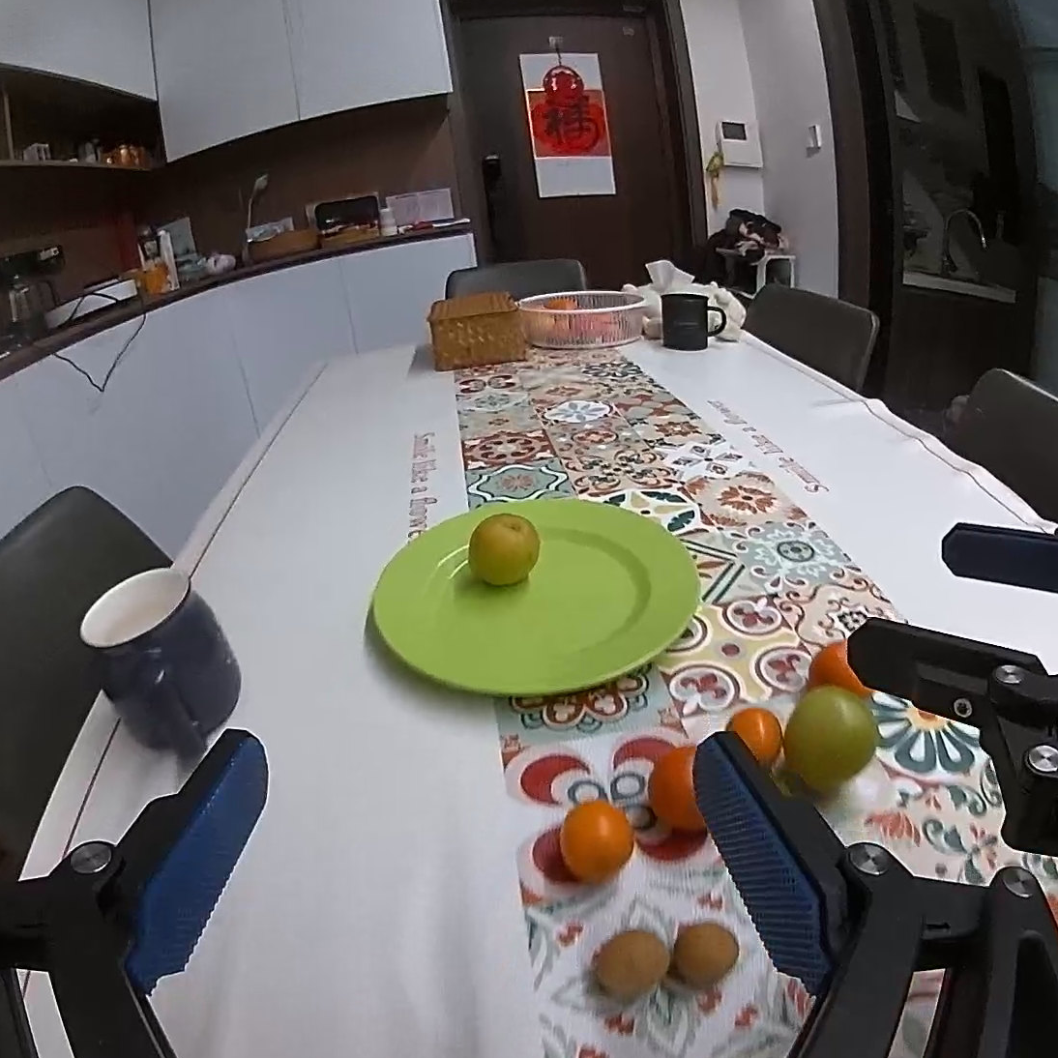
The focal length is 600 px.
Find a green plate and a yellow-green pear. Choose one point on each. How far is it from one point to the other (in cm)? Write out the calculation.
Green plate: pixel (565, 635), depth ≈ 36.9 cm
Yellow-green pear: pixel (504, 548), depth ≈ 39.3 cm
Offset across the image ≈ 6.7 cm
Depth offset = 39.3 - 36.9 = 2.4 cm
Straight-line distance = √(offset across the image² + depth offset²) = √(6.7² + 2.4²) = 7.1 cm
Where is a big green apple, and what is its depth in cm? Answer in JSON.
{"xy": [831, 737], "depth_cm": 23.0}
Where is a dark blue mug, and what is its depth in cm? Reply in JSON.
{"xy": [163, 664], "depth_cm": 29.6}
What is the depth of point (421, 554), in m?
0.445
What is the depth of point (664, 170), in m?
2.013
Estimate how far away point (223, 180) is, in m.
1.760
